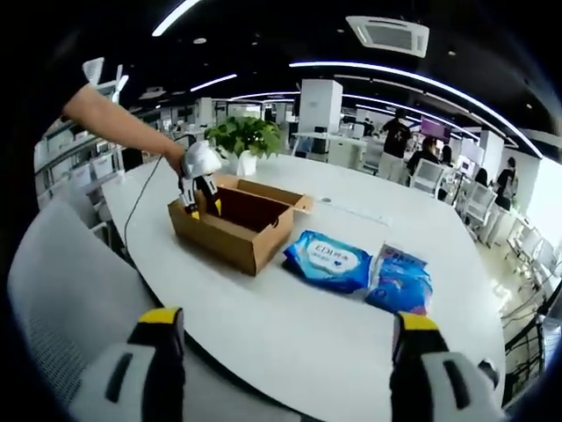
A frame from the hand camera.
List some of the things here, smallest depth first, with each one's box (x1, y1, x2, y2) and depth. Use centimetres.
blue plastic package: [365, 258, 433, 315]; 28.2 cm
blue plastic package: [284, 230, 372, 294]; 35.5 cm
brown cardboard box: [213, 173, 313, 213]; 44.3 cm
brown cardboard box: [169, 186, 293, 275]; 48.7 cm
green potted plant: [205, 117, 281, 176]; 74.6 cm
white mesh chair: [410, 159, 446, 198]; 201.2 cm
white mesh chair: [362, 139, 384, 173]; 280.6 cm

